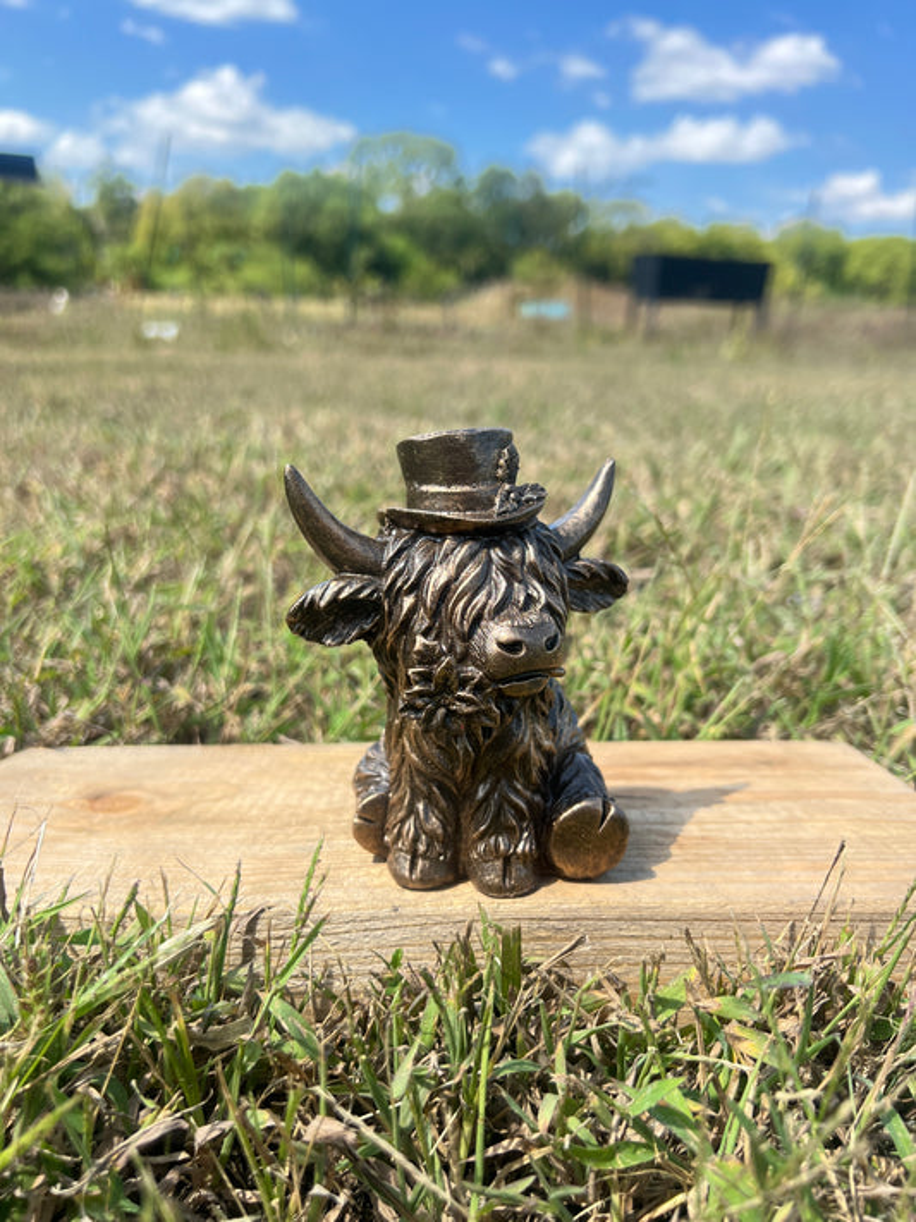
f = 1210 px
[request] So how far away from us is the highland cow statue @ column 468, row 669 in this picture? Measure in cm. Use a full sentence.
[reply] The highland cow statue @ column 468, row 669 lies at roughly 33.6 cm from the camera.
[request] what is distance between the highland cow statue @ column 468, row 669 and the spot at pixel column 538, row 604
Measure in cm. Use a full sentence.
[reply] Going straight from the highland cow statue @ column 468, row 669 to the spot at pixel column 538, row 604 covers 2.7 cm.
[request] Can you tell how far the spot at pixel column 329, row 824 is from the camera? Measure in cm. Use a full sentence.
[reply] From the lens, the spot at pixel column 329, row 824 is about 38.1 cm away.
